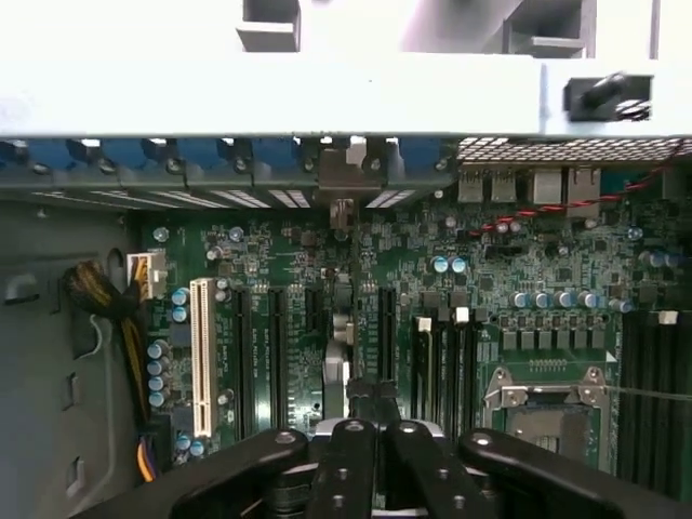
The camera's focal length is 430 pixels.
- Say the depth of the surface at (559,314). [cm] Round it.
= 25
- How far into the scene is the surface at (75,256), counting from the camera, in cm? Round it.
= 19
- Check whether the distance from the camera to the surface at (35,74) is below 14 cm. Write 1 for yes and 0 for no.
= 1
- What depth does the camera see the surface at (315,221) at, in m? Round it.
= 0.24
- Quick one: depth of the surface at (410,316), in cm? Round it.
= 24
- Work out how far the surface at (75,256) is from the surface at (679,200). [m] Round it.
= 0.32
